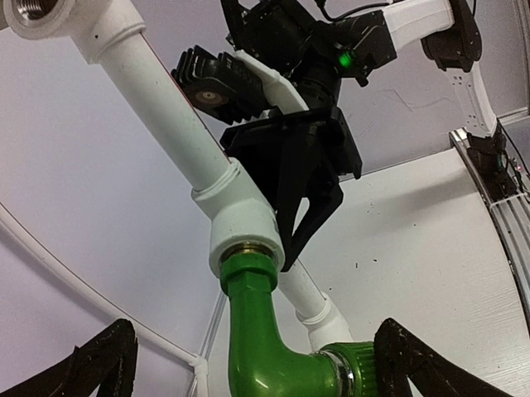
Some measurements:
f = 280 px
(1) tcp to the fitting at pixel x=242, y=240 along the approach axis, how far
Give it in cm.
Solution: 4.6
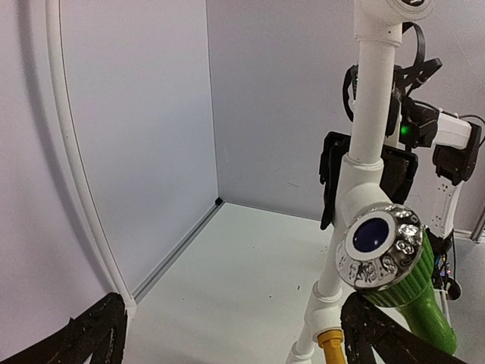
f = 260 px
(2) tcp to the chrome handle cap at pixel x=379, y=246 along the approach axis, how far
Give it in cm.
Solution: 2.5
